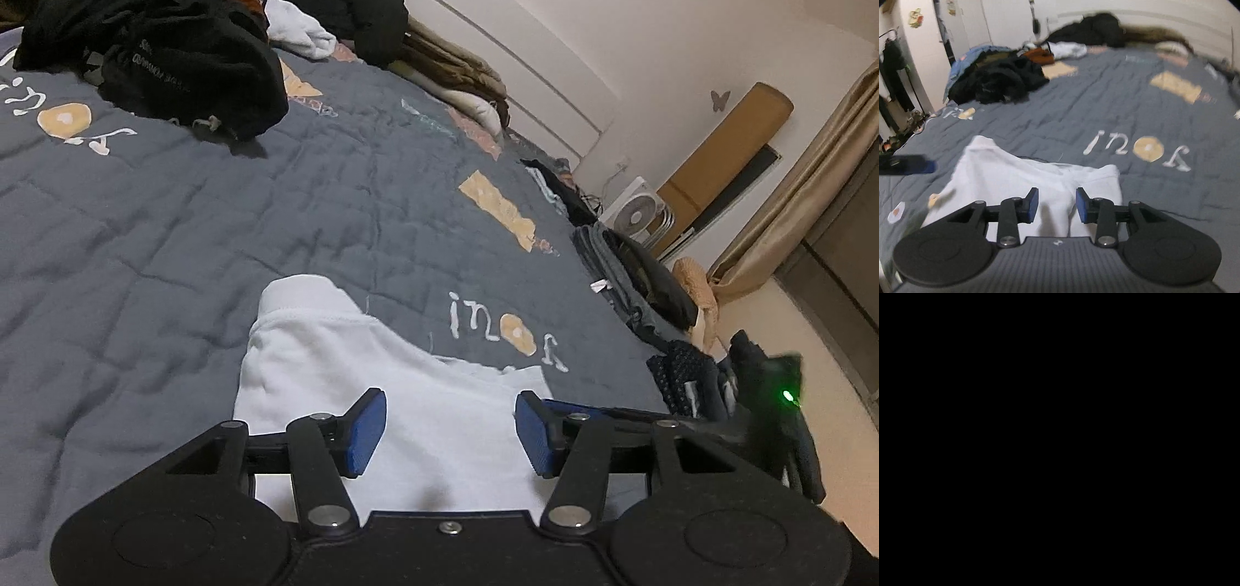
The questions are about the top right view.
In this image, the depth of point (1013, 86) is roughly 0.453 m.
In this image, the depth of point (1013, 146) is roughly 0.342 m.
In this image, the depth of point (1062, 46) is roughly 0.810 m.
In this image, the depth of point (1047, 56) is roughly 0.772 m.
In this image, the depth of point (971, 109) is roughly 0.534 m.
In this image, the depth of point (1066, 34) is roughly 1.088 m.
